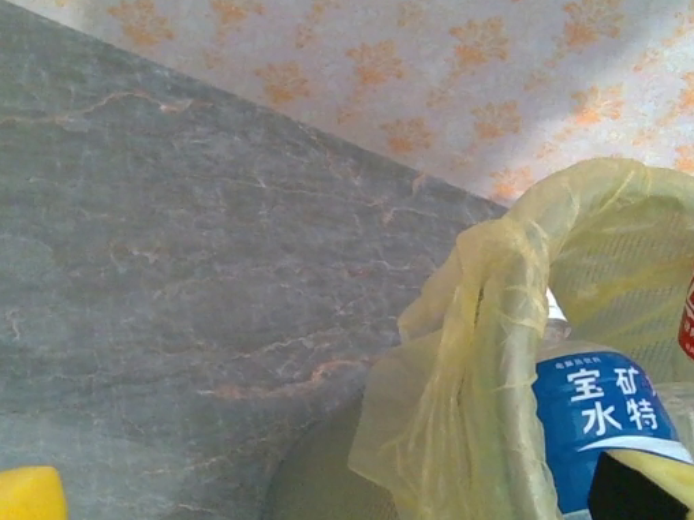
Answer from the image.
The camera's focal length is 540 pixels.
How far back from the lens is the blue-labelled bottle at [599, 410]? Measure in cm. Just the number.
16.6
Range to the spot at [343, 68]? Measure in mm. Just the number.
526
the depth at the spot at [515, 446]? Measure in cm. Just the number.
13.9
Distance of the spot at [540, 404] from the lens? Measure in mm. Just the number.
170
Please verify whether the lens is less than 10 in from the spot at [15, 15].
no
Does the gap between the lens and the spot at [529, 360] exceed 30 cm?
no
